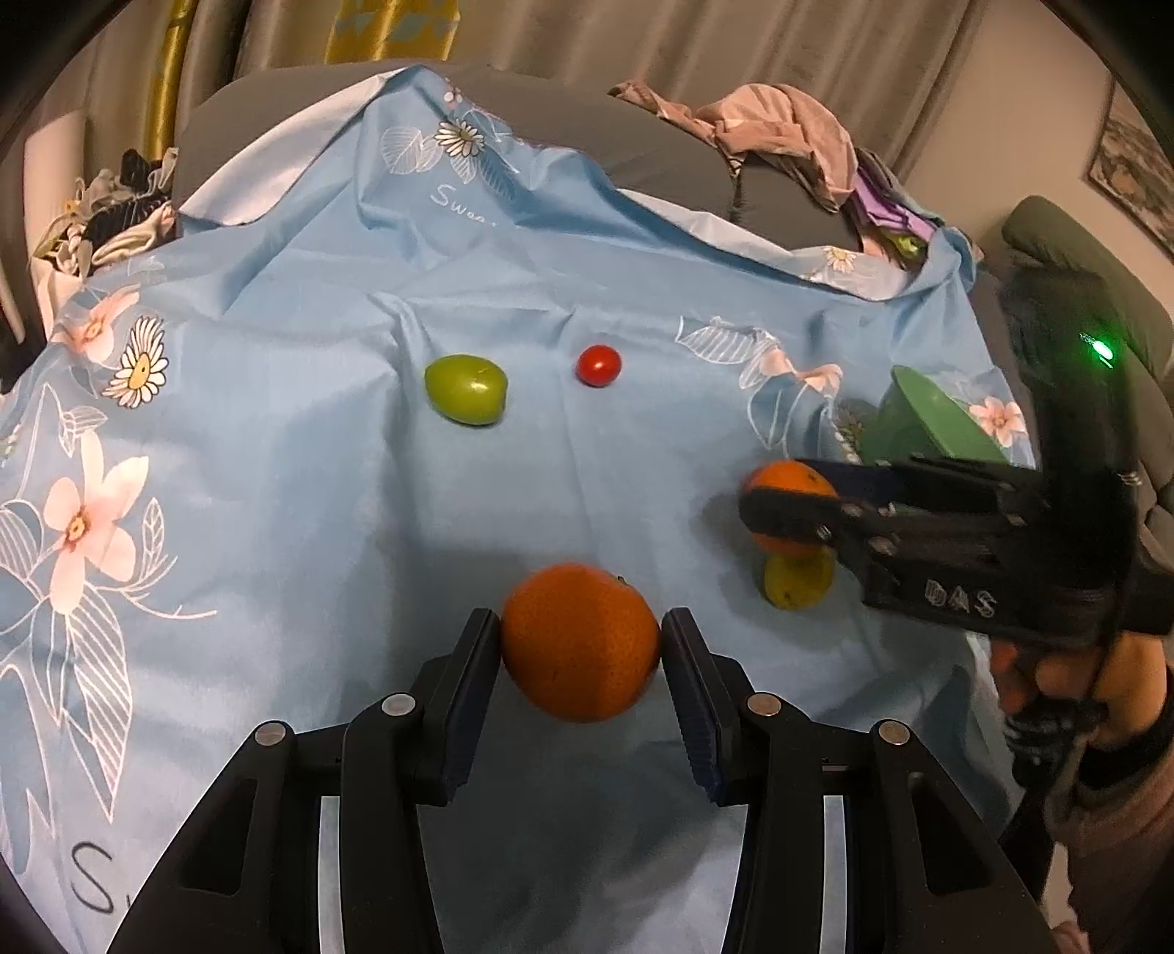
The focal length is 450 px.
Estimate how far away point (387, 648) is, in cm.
11.9
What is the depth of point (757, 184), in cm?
51.6
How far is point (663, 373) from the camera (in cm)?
29.9
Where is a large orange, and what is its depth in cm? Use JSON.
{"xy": [580, 634], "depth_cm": 10.1}
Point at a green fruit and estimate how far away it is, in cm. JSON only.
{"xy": [467, 385], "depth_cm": 20.2}
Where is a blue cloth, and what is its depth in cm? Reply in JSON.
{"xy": [246, 525], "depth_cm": 14.5}
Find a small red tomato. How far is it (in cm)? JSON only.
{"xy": [596, 365], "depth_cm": 26.1}
